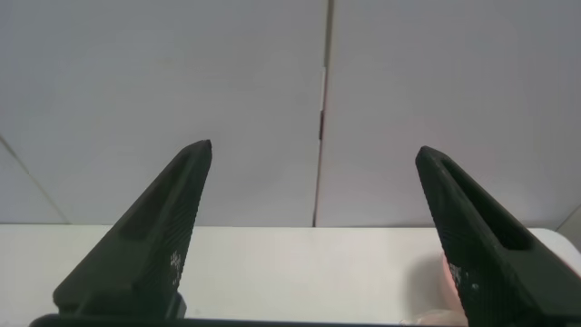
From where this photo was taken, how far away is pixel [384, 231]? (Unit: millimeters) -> About 463 millimeters.
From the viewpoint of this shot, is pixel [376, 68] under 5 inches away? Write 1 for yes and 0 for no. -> 0
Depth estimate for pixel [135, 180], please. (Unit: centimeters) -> Roughly 40.6 centimeters.
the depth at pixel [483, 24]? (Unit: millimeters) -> Close to 273 millimeters.
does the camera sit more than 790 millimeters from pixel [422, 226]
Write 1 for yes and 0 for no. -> 0
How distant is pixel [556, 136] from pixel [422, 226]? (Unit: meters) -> Around 0.208 meters, point to point.
